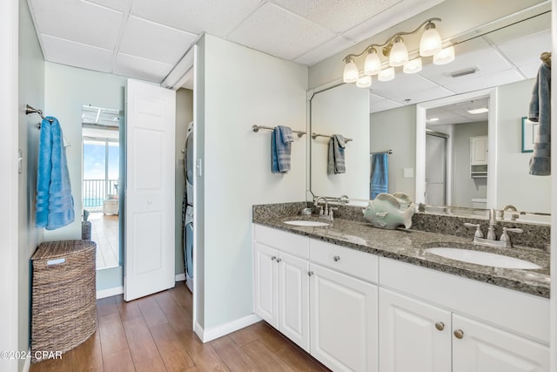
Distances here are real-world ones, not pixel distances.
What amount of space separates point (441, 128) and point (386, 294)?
1.11m

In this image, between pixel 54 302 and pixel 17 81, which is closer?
pixel 17 81

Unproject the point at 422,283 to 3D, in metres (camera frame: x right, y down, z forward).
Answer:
(0.59, 0.40, 1.13)

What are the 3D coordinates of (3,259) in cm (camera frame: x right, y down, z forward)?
(-122, 32, 122)

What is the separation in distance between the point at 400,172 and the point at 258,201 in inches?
43.1

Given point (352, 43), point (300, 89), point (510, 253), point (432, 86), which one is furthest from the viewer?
point (300, 89)

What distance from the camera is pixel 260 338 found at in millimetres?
2027

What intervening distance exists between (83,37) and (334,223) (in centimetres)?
229

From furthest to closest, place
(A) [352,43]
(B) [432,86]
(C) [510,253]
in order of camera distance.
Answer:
1. (A) [352,43]
2. (B) [432,86]
3. (C) [510,253]

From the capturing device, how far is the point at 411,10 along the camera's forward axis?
169cm

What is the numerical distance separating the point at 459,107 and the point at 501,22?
44 cm

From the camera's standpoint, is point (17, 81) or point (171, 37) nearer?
point (17, 81)

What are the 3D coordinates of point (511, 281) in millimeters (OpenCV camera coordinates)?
(752, 309, 890)

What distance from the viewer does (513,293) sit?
899mm

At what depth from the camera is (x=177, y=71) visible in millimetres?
2525

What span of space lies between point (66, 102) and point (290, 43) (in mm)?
2077

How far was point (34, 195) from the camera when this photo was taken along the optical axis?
1831mm

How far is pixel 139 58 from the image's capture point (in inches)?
92.9

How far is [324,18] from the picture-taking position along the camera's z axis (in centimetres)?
178

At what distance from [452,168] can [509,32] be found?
74 centimetres

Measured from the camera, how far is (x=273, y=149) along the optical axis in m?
2.27

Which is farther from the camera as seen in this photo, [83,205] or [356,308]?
[83,205]

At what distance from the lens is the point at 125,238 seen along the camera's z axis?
8.70 ft
